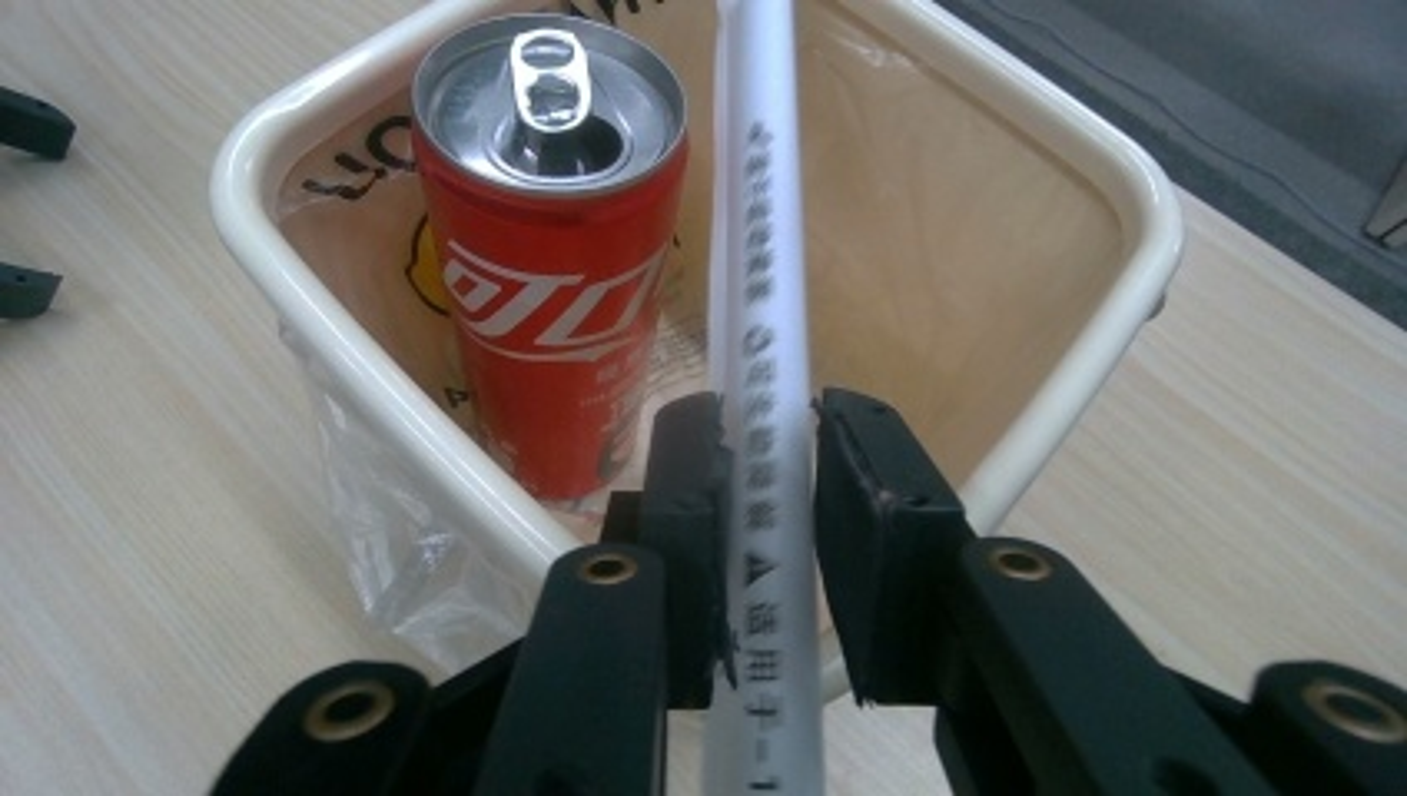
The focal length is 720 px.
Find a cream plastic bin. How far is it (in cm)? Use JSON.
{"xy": [283, 127], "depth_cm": 14.4}
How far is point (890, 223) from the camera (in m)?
0.22
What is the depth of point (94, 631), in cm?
22.9
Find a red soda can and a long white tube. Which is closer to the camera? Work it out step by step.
Red soda can: pixel (552, 283), depth ≈ 15.0 cm
Long white tube: pixel (764, 300), depth ≈ 11.0 cm
Depths: 11.0 < 15.0
Closer to the camera: long white tube
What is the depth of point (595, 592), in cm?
6.8
